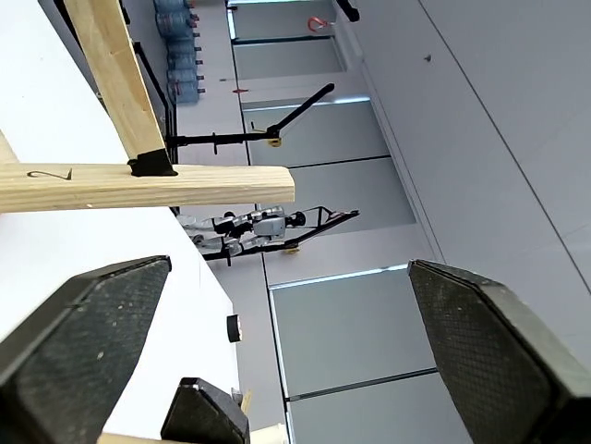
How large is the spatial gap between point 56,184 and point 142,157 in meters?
0.05

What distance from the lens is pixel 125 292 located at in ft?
0.25

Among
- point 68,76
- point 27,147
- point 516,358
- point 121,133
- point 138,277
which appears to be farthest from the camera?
point 68,76

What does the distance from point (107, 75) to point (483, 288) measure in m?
0.22

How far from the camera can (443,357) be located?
0.264ft

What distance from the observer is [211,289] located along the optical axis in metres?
0.83

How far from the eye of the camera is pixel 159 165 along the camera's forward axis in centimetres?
18.7

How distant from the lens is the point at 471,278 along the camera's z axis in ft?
0.23

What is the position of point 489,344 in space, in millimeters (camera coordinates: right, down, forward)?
(43, 22, 62)

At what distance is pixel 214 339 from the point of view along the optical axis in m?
0.82

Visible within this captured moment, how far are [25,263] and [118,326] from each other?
221 millimetres

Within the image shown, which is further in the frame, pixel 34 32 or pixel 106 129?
pixel 106 129

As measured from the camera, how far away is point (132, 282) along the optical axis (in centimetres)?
7.8

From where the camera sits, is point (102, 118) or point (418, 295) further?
point (102, 118)

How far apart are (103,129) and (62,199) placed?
0.801ft

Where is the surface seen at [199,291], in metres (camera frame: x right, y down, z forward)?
(-0.245, 0.127, 0.718)

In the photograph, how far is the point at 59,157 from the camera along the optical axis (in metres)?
0.27

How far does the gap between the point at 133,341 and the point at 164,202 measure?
12.8cm

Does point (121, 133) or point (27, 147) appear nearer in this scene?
point (121, 133)

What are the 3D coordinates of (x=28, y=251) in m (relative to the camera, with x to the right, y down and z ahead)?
(-0.214, 0.007, 0.224)

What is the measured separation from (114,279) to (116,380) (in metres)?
0.03

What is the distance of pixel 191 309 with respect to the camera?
634 mm

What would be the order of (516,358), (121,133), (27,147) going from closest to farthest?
1. (516,358)
2. (121,133)
3. (27,147)
